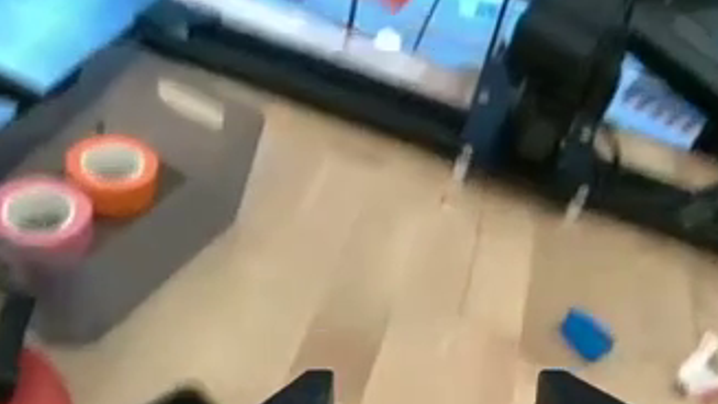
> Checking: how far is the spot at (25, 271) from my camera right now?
about 36.5 cm
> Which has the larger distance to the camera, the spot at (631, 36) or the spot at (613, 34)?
the spot at (631, 36)
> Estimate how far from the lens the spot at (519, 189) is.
about 64.7 cm
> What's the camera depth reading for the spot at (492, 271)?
about 55.2 cm
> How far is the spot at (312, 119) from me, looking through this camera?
about 65.4 cm
